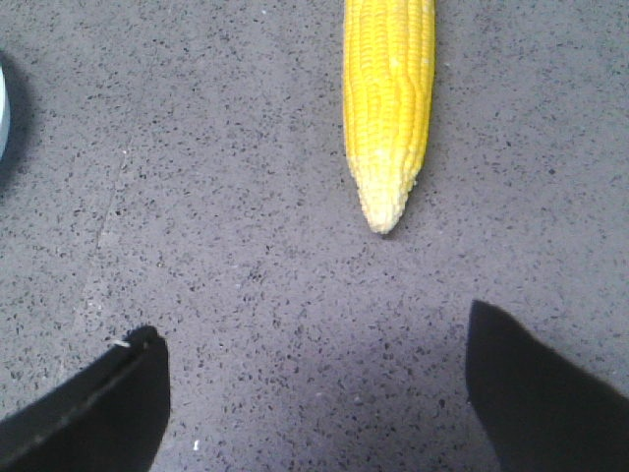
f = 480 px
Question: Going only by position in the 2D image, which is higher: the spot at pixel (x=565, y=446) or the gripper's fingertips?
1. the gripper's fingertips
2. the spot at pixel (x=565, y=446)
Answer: 1. the gripper's fingertips

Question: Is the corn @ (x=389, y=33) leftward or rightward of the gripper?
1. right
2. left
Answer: 1. right

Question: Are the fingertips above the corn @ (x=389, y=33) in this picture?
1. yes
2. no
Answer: 2. no

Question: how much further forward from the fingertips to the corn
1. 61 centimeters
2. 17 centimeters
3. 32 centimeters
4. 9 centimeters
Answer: 2. 17 centimeters

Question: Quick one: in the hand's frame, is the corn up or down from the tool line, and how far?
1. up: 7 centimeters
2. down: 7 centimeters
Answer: 1. up: 7 centimeters

